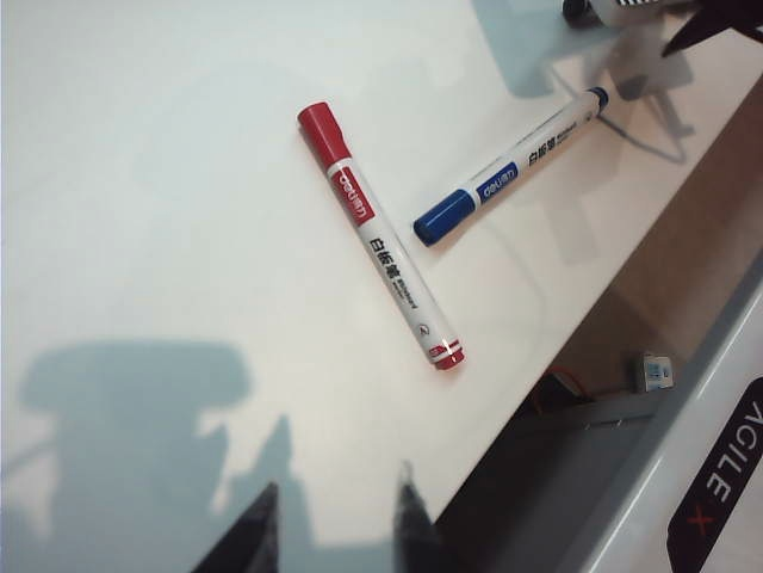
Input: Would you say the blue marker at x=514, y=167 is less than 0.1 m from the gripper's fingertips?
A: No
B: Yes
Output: A
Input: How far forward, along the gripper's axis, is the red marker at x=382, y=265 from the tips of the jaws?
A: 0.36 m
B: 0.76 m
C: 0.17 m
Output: C
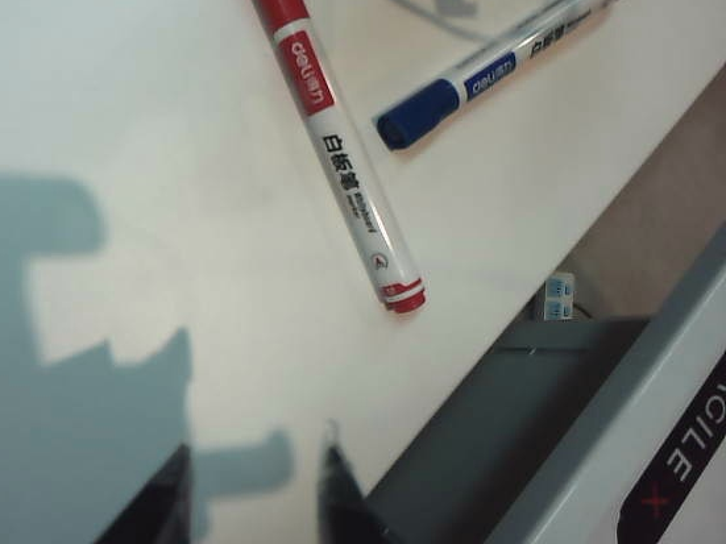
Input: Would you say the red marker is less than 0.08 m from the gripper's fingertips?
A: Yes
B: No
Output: B
